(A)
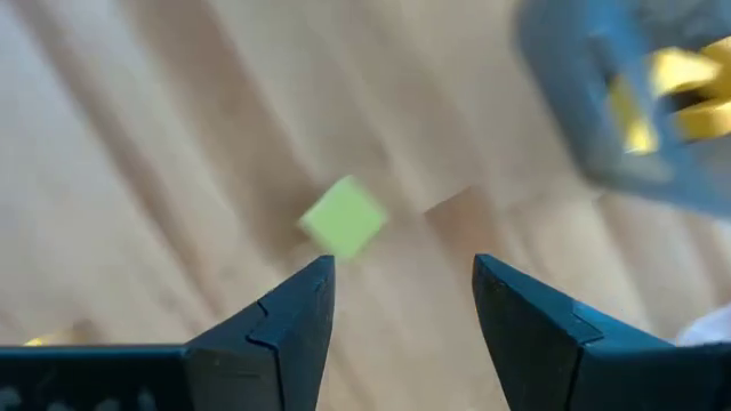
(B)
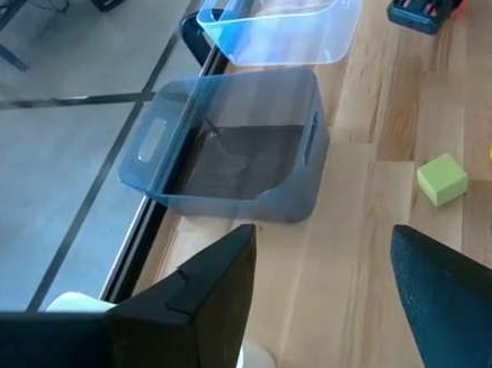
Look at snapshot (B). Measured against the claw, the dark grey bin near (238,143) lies left.
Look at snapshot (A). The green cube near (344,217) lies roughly 7.5 cm from the fingertips.
